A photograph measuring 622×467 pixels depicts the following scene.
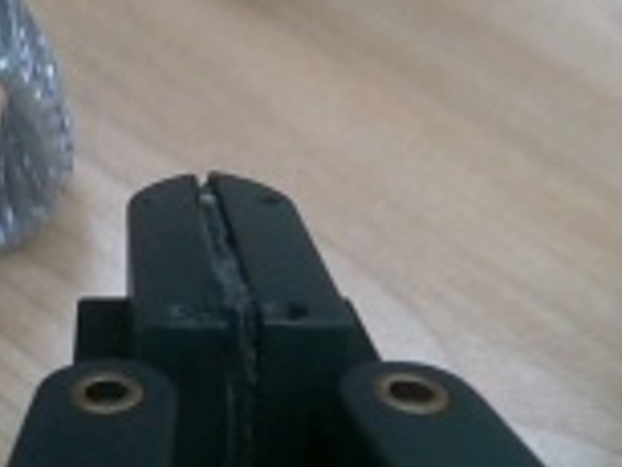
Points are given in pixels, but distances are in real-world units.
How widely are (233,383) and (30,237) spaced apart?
129mm

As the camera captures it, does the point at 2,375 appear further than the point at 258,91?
No

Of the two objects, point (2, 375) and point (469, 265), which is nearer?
point (2, 375)

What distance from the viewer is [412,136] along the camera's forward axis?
219mm

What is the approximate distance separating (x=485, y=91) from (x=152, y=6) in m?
0.086

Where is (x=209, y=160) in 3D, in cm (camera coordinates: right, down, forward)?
(-2.4, -1.7, 20.9)

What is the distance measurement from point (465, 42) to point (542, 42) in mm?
19

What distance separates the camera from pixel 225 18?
0.742ft

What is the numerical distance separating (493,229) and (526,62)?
0.047 m

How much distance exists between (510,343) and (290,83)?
0.079 m

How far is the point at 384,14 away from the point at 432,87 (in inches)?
0.95

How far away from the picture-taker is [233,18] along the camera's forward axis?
226mm

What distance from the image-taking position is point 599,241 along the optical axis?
21.5cm

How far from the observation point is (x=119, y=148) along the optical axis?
0.207 metres

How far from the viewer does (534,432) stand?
19.5cm

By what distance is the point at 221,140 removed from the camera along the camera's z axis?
0.696 feet

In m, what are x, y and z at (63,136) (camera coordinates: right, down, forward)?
(-0.048, -0.019, 0.165)

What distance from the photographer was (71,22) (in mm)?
220

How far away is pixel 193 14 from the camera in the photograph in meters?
0.226

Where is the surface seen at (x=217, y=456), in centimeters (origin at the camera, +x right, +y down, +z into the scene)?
(-0.8, 1.9, 7.8)
